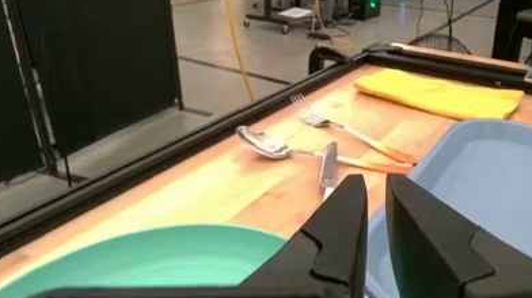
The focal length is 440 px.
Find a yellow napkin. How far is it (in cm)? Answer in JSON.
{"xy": [443, 98], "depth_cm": 65.6}
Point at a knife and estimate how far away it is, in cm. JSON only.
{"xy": [329, 161], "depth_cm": 47.4}
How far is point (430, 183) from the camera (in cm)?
43.7
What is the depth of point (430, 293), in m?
0.073
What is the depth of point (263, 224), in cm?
38.2
